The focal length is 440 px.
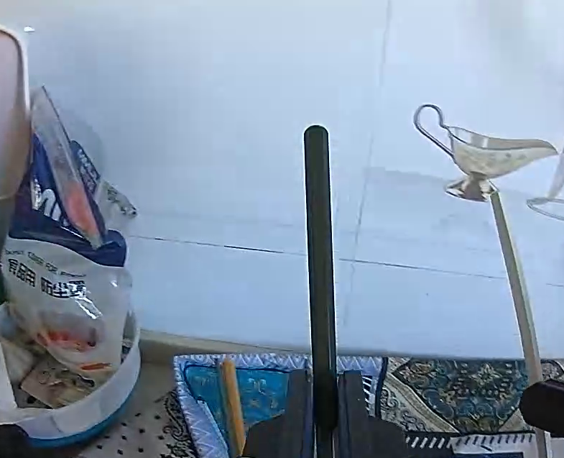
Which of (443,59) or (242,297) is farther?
(242,297)

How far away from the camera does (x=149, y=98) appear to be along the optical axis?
0.37m

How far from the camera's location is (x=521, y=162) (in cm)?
34.6

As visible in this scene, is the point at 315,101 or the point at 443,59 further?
the point at 315,101

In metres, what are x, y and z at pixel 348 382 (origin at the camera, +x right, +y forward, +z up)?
(0.017, 0.110, -0.040)

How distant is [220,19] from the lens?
33.1 centimetres

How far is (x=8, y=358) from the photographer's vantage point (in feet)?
1.25

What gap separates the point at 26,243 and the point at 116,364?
0.454ft

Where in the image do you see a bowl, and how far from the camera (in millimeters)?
(100, 412), 355 millimeters

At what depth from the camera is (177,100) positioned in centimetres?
36.9

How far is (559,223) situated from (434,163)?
0.469ft

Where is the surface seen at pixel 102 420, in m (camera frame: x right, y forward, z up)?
(-0.172, 0.360, -0.172)

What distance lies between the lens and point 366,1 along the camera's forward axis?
0.31 meters

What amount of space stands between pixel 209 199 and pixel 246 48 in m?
0.14

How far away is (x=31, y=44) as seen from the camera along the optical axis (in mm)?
354

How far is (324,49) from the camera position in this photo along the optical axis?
33.2 centimetres

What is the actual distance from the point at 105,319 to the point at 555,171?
0.42 m

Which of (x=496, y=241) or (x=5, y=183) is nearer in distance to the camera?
(x=496, y=241)
